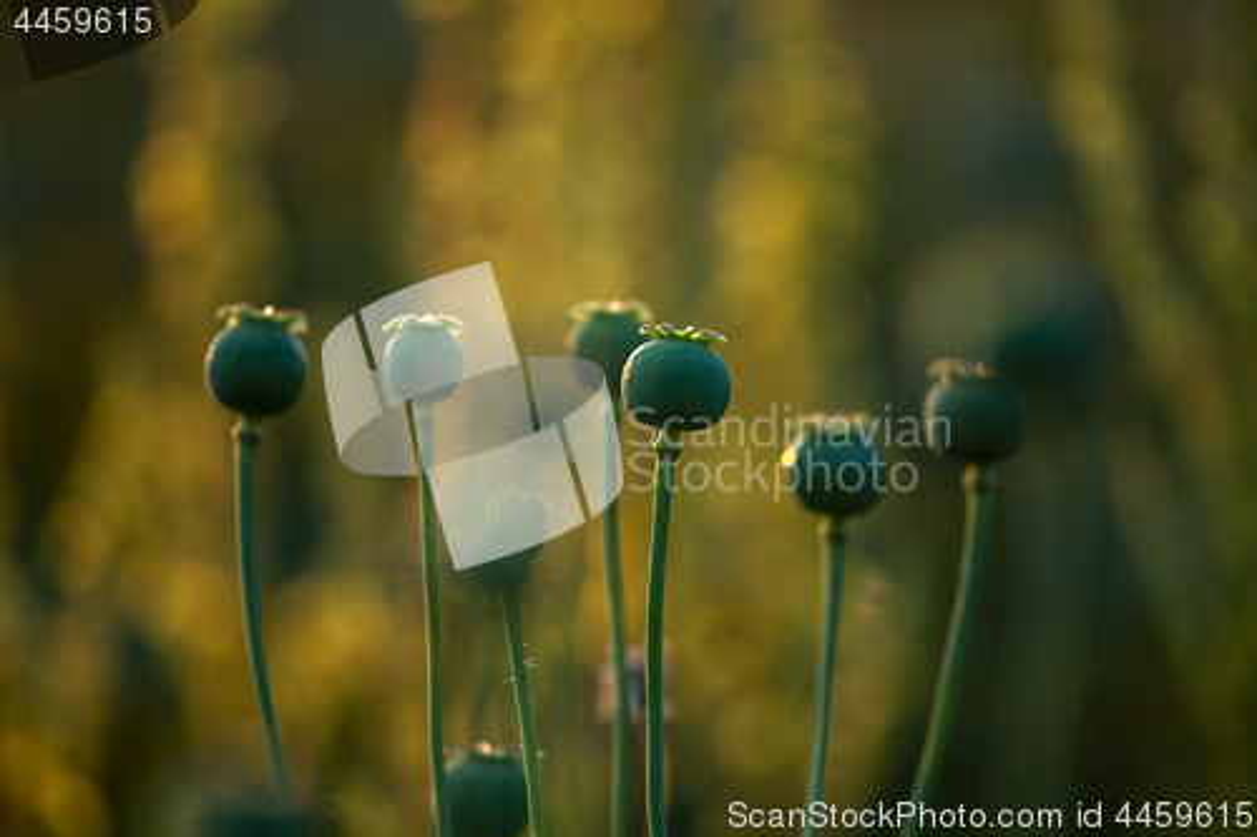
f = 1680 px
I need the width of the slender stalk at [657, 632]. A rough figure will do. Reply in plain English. About 5 millimetres.
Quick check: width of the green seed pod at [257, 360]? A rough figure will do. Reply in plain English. Maybe 35 millimetres.
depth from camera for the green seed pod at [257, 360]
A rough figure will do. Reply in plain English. The depth is 592 millimetres.
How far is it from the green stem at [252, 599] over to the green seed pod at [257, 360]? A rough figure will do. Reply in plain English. Close to 87 millimetres.
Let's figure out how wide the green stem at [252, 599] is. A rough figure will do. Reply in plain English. Best guess: 5 millimetres.
